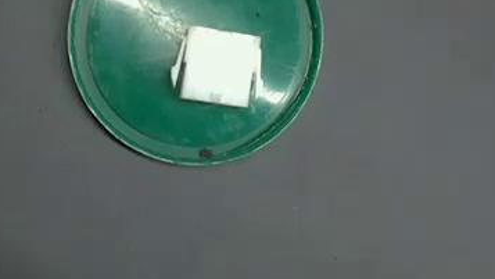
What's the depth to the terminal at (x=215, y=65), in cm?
About 28.3cm.
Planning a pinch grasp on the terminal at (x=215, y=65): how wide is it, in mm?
Close to 29mm.
